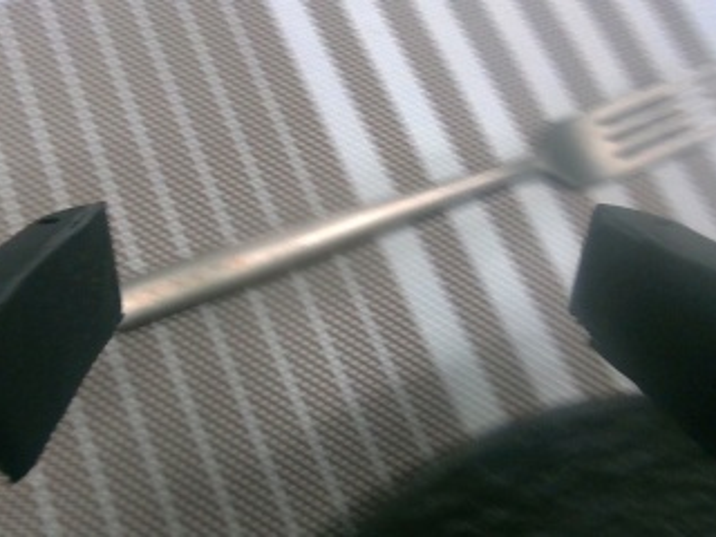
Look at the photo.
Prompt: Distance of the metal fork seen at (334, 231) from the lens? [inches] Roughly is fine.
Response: Approx. 5in.

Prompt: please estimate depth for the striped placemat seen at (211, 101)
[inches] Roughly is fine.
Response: Approx. 5in.

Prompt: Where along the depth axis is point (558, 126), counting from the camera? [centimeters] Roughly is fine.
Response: Approx. 16cm.

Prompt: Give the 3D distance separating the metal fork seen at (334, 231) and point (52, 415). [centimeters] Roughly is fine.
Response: Approx. 9cm.

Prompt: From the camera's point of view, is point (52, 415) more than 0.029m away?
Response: Yes.

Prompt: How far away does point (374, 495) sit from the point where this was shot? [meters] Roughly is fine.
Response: Approx. 0.12m.

